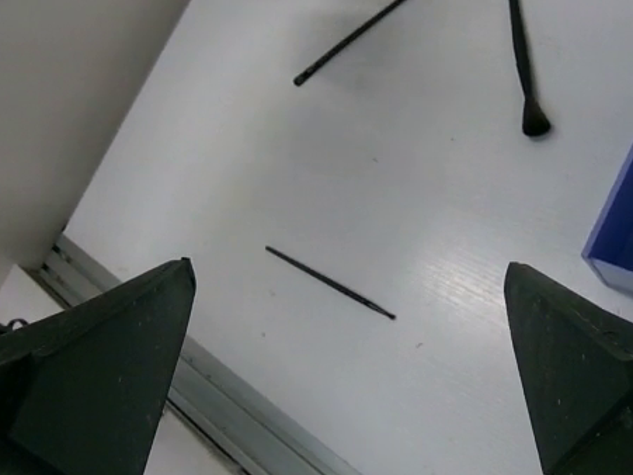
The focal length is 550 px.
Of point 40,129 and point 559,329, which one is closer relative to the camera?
point 559,329

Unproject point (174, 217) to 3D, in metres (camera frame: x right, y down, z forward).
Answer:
(-0.165, -0.025, 0.662)

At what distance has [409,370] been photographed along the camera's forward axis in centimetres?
43.7

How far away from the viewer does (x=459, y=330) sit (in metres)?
0.42

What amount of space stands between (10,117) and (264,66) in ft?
1.15

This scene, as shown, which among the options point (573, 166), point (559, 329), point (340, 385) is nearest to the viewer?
point (559, 329)

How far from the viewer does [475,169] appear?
45.1cm

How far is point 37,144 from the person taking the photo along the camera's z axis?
0.78 m

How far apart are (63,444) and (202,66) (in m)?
0.69

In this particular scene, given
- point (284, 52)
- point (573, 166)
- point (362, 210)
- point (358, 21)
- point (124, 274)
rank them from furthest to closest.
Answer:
1. point (124, 274)
2. point (284, 52)
3. point (358, 21)
4. point (362, 210)
5. point (573, 166)

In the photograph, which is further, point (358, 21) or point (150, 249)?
point (150, 249)

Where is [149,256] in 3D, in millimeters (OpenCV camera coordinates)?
(-194, 21, 667)

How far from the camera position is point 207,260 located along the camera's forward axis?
0.61 meters

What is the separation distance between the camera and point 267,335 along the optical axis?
530 mm

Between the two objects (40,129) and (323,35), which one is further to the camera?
(40,129)

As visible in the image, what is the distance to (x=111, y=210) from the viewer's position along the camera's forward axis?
742 millimetres

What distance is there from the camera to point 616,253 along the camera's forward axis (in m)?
0.35

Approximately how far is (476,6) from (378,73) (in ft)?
0.38

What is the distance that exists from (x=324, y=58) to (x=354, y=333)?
0.30 metres

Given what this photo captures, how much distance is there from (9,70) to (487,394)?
693mm

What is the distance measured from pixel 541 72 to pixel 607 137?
85mm

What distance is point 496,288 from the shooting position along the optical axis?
16.25 inches

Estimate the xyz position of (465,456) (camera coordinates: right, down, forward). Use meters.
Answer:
(0.106, 0.156, 0.393)
